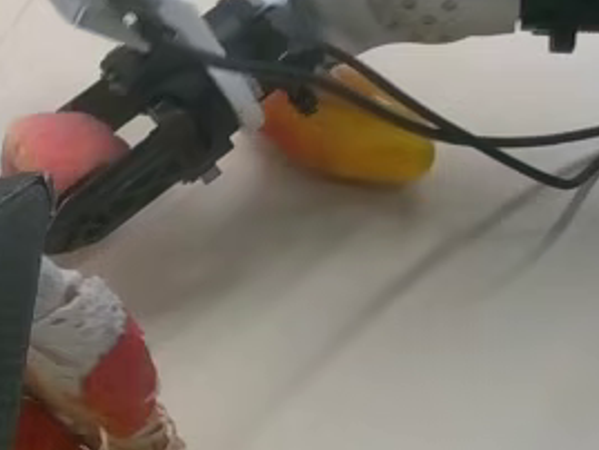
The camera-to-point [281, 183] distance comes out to 17.3 in.
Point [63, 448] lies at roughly 11.2 in from the camera.
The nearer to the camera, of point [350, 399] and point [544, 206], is point [350, 399].
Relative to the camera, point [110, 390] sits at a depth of 7.4 in.
